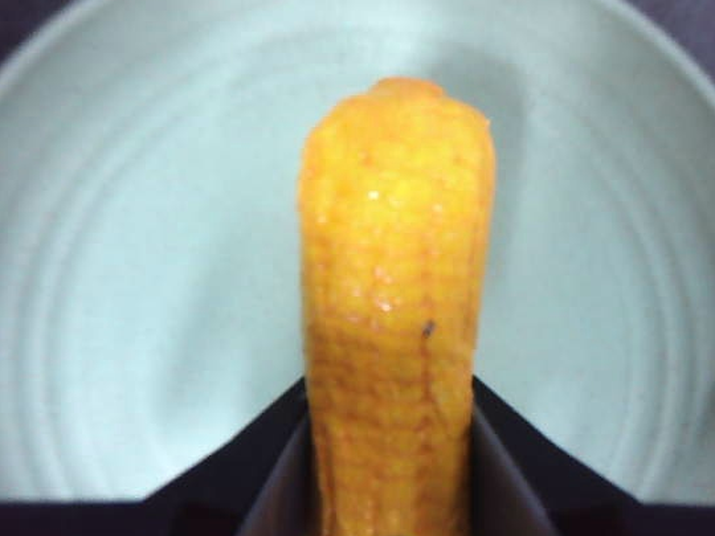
point <193, 134> depth from viewpoint (m) = 0.153
3D distance between point <258, 68> and point <260, 44> (m) = 0.006
point <258, 68> depth from viewpoint (m) = 0.151
measured depth of point <329, 163> (m) = 0.097
sensor-to-point <260, 44> distance (m) = 0.149
point <640, 144> distance to camera (m) = 0.145
point <640, 144> ↔ point <193, 134> distance (m) = 0.111
